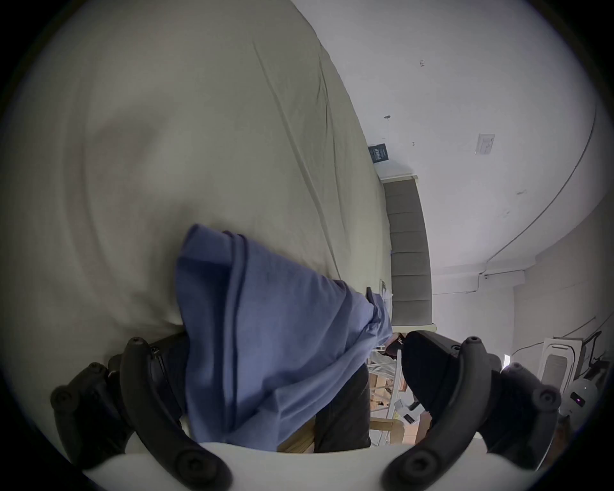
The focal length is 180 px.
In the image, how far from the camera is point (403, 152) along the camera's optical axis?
1134 mm

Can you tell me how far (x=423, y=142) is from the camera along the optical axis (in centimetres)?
99.2

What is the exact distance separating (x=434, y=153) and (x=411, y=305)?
113.3 centimetres

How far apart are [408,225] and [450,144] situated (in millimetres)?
732

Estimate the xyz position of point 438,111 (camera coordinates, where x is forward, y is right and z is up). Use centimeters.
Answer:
(72.3, 81.8, 84.4)

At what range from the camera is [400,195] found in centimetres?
127.1

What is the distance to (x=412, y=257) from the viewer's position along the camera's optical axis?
42.64 inches

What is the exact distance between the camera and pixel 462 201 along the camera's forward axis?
1492mm

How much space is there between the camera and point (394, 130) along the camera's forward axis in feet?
3.189

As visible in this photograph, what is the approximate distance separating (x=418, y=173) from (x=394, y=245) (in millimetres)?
728

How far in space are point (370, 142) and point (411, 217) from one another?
2.025ft

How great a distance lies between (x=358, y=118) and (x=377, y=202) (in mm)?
592

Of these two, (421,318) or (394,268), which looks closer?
(421,318)

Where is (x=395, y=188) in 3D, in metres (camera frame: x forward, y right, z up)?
(1.313, 0.714, 0.470)

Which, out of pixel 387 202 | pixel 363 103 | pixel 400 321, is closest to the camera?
pixel 363 103

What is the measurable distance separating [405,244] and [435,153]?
76.9cm

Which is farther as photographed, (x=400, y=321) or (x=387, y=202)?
(x=387, y=202)

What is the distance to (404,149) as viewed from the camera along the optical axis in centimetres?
110.1

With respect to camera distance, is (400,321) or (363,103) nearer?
(363,103)

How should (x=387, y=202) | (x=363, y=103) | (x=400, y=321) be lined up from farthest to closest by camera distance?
(x=387, y=202), (x=400, y=321), (x=363, y=103)

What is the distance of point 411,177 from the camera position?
1.289 metres

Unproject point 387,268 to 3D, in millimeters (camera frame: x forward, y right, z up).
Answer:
(966, 452, -124)

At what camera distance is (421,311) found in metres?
0.943
